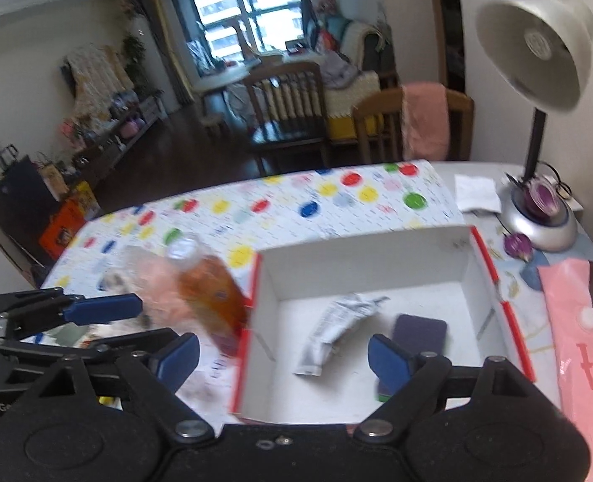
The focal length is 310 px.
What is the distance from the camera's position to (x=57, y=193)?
213.0cm

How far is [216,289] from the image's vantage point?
0.319 meters

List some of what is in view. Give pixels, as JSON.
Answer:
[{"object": "red box", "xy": [502, 298]}]

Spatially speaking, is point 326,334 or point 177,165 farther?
point 177,165

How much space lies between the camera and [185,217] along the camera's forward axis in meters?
0.681

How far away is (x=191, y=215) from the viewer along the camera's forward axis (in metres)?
0.683

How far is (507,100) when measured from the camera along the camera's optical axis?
0.674m

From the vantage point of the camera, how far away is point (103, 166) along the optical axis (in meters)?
2.777

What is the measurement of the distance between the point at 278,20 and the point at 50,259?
4.217 m

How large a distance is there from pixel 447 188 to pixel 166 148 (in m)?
3.251

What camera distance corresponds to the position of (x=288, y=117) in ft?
6.032

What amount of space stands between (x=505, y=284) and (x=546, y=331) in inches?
3.83

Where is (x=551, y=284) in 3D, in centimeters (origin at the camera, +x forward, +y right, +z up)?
(34.7, 37.9, -5.5)

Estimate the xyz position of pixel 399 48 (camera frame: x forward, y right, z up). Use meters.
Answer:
(1.628, 0.652, 1.222)

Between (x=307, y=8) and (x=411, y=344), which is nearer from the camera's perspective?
(x=411, y=344)

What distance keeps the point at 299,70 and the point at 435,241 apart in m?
1.602

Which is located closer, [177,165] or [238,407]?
[238,407]

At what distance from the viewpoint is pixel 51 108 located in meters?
2.291
